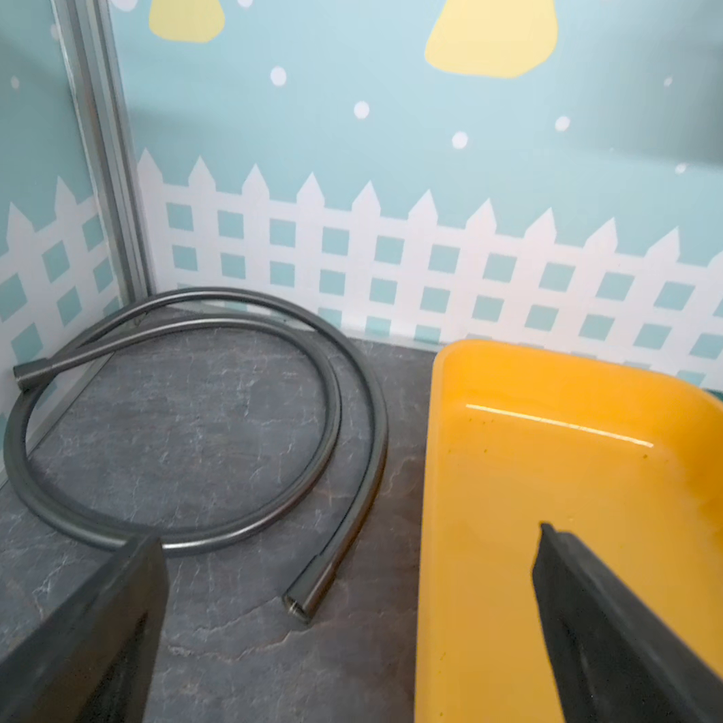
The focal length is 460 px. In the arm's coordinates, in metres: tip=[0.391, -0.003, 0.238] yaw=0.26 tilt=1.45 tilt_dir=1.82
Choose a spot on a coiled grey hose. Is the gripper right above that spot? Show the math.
Coiled grey hose: pixel (373, 447)
Where the gripper would land: below the picture
Gap right in the picture: about 0.043 m
Gap up in the picture: about 0.208 m
Picture right, in the arm's axes = (cos(yaw), sin(yaw)) = (cos(0.26), sin(0.26)) = (0.966, 0.257)
Picture up, in the arm's axes = (-sin(yaw), cos(yaw)) = (-0.257, 0.966)
Move = gap right * picture right + gap up * picture up = 0.043 * (0.966, 0.257) + 0.208 * (-0.257, 0.966) = (-0.012, 0.212) m
New position = tip + move = (0.391, -0.003) + (-0.012, 0.212) = (0.379, 0.209) m
Length of the move = sqrt((-0.012)^2 + 0.212^2) = 0.212 m
Lined up (within 0.02 m)? 0.212 >= 0.02, so no
